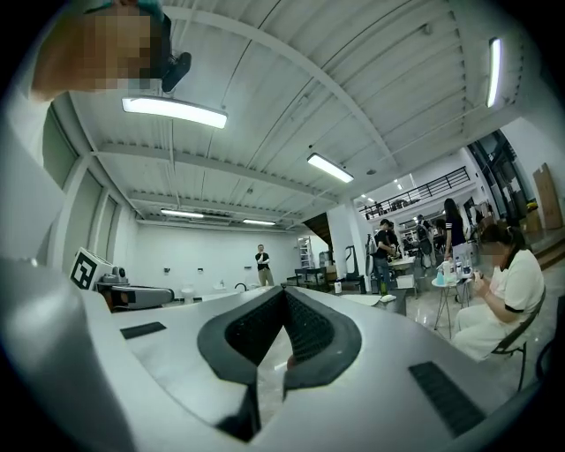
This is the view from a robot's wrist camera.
**Straight-line distance, point [329, 134] to point [333, 138] in m?**
0.11 meters

**Straight-line distance, point [189, 139] to point [350, 224] in m?**
3.90 meters

**Straight-line distance, point [256, 229] to point [328, 280] in m?**
3.36 meters

**Please tell me the depth of point [329, 134] as seen from the camera. (in m)**
1.75 meters

